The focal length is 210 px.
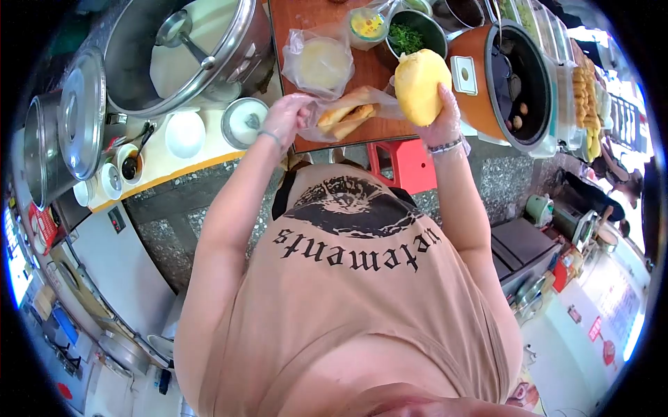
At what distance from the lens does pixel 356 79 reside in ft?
1.65

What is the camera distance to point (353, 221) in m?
0.25

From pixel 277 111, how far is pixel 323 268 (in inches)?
11.77

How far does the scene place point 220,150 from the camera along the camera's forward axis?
2.325ft

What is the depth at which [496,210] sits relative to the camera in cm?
179.8

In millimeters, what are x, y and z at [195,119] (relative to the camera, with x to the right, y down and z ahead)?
(-447, -302, 538)

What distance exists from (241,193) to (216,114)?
52.0 cm

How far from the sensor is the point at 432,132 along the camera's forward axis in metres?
0.31

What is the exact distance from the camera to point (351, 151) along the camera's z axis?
1.42m

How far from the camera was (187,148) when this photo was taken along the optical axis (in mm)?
589

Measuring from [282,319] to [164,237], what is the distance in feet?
6.34

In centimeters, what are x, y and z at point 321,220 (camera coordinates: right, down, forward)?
(-1.4, 1.0, 25.1)

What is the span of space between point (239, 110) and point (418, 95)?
1.805ft

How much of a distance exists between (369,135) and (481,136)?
0.38 m

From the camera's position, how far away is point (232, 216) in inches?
11.85

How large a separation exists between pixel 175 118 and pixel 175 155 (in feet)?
0.46

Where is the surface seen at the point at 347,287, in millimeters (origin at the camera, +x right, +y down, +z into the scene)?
(13, 72, 194)

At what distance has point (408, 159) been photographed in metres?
0.93
